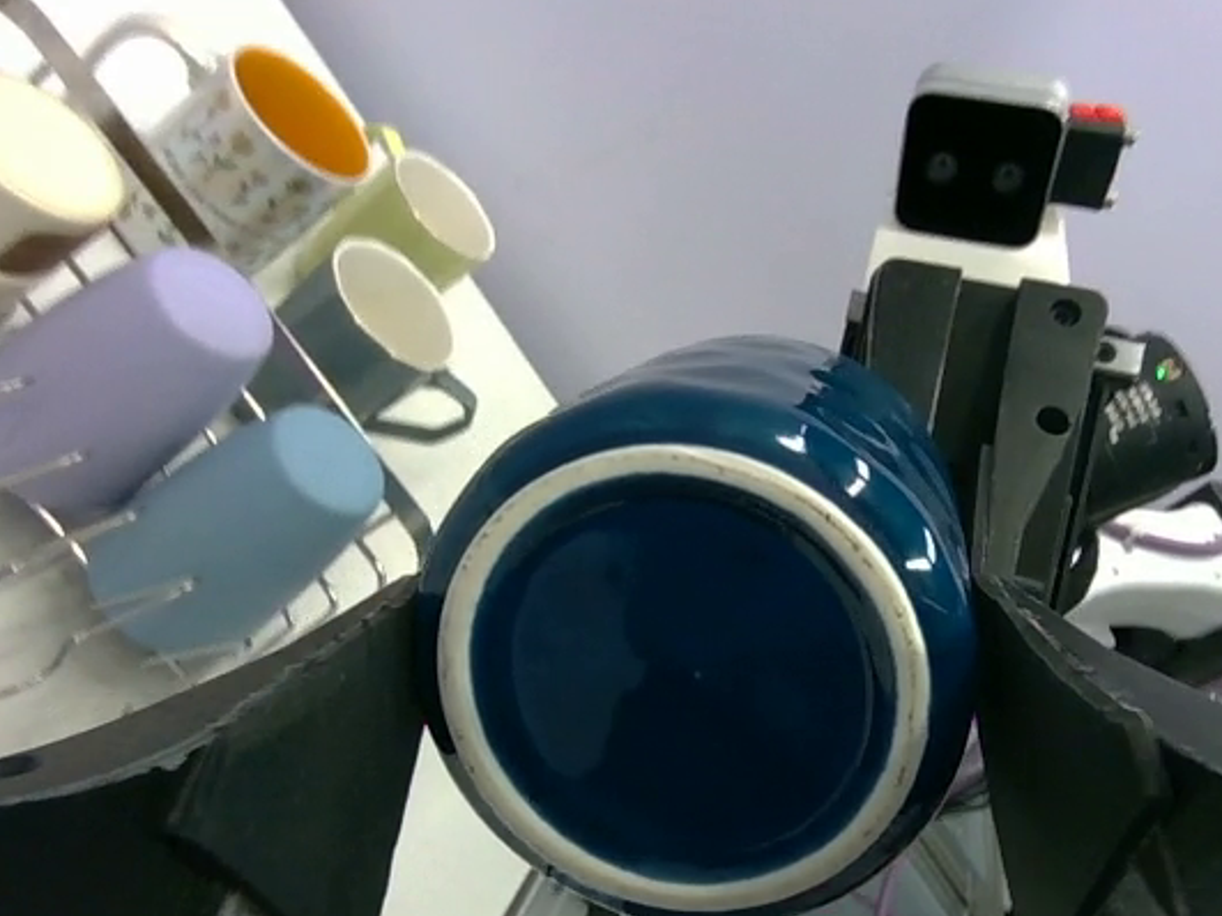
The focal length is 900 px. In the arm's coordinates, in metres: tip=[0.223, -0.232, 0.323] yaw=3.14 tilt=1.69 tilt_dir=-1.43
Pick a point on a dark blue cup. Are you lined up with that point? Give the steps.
Dark blue cup: pixel (698, 638)
Where the gripper would land if lowered vertically: (696, 627)
Gap right in the image ≈ -0.016 m
Gap up in the image ≈ -0.021 m
Image right, in the arm's axes = (cos(yaw), sin(yaw)) = (cos(3.14), sin(3.14)) = (-1.000, 0.002)
Image up, in the arm's axes = (-sin(yaw), cos(yaw)) = (-0.002, -1.000)
Move = gap right × image right + gap up × image up = -0.016 × (-1.000, 0.002) + (-0.021) × (-0.002, -1.000) = (0.016, 0.021) m
New position = tip + move = (0.223, -0.232) + (0.016, 0.021) = (0.239, -0.211) m
Length of the move = √(0.016² + 0.021²) = 0.026 m
Lined up (within 0.02 m)? 0.026 ≥ 0.02, so no
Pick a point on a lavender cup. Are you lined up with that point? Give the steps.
Lavender cup: pixel (141, 357)
Where the gripper would land if lowered vertically: (696, 627)
Gap right in the image ≈ -0.086 m
Gap up in the image ≈ 0.189 m
Image right, in the arm's axes = (cos(yaw), sin(yaw)) = (cos(3.14), sin(3.14)) = (-1.000, 0.002)
Image up, in the arm's axes = (-sin(yaw), cos(yaw)) = (-0.002, -1.000)
Move = gap right × image right + gap up × image up = -0.086 × (-1.000, 0.002) + 0.189 × (-0.002, -1.000) = (0.086, -0.189) m
New position = tip + move = (0.223, -0.232) + (0.086, -0.189) = (0.309, -0.421) m
Length of the move = √(0.086² + (-0.189)²) = 0.208 m
Lined up (within 0.02 m)? 0.208 ≥ 0.02, so no
